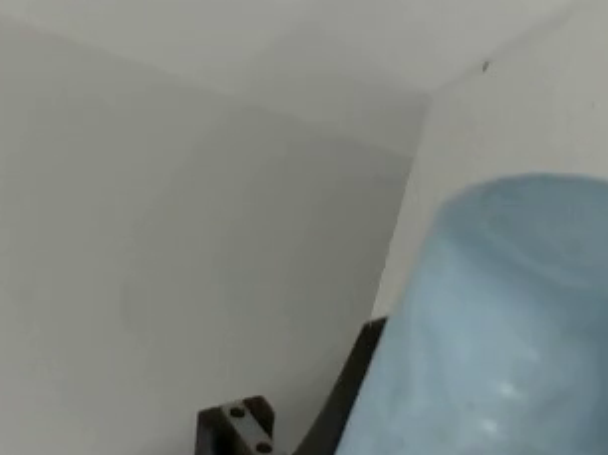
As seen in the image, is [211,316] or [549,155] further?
[211,316]

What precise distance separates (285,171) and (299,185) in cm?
2.1

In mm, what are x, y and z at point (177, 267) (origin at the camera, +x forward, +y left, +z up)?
(1250, 132, -41)

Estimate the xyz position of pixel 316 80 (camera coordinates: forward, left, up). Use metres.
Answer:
(1.226, -0.012, 0.147)

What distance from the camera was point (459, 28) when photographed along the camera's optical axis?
106.9cm

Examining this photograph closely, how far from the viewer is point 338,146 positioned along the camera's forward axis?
52.03 inches

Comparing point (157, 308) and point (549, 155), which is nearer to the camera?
point (549, 155)

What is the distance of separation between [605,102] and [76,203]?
0.55 meters

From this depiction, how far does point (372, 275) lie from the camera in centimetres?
132.2

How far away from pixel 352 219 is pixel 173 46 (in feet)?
0.90

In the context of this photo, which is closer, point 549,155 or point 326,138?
point 549,155

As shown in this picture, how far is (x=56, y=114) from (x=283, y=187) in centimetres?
25.2

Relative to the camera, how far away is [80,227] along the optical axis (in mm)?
1219

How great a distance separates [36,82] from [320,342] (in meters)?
0.40

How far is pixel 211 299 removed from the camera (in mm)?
1260

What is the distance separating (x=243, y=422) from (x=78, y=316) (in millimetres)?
919

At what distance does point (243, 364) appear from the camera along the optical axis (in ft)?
4.16

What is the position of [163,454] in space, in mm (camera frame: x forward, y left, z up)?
(1234, 146, -237)

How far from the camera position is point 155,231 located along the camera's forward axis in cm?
124.5

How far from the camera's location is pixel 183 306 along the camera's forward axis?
1250mm

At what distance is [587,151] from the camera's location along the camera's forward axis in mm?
903
